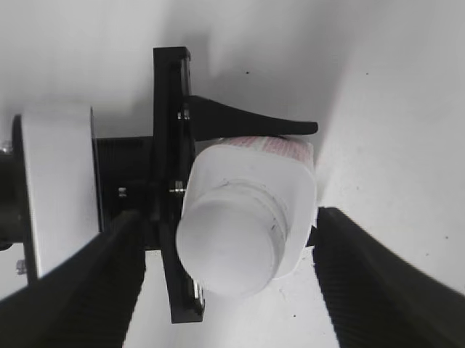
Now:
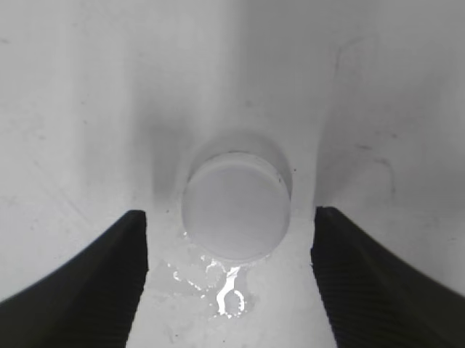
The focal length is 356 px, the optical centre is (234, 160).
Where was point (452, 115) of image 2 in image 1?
out of view
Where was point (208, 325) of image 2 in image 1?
out of view
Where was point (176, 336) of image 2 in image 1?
out of view
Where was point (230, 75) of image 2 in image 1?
out of view
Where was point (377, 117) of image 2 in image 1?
out of view
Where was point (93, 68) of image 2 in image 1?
out of view
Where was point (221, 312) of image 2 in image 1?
out of view
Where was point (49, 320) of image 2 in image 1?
on the gripper
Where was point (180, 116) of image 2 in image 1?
out of view
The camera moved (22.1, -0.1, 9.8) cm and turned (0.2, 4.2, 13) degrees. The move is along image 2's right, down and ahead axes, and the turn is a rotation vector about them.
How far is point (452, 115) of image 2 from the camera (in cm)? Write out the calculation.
In image 1: out of view, so can't triangulate
Depth by eye ~ 12.1 cm
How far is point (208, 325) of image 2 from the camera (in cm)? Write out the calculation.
In image 1: out of view, so can't triangulate
Depth by eye ~ 15.4 cm
